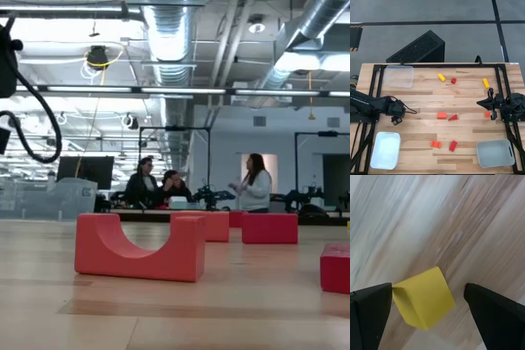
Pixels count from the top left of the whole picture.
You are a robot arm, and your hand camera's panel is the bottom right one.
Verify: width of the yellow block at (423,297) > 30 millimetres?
Yep
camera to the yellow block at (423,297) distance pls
0.108 metres
